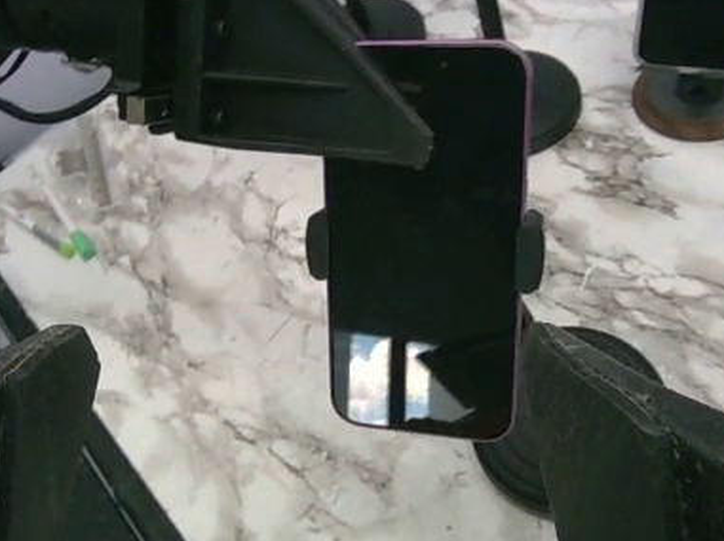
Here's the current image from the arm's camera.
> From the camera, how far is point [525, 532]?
Approx. 419 mm.
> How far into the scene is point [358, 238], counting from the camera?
Approx. 264 mm.
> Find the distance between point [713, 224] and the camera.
Approx. 497 mm.
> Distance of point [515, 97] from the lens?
Approx. 240 mm.
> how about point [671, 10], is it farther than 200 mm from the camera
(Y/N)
Y.
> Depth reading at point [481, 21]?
Approx. 537 mm.
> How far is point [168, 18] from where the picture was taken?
Approx. 240 mm.
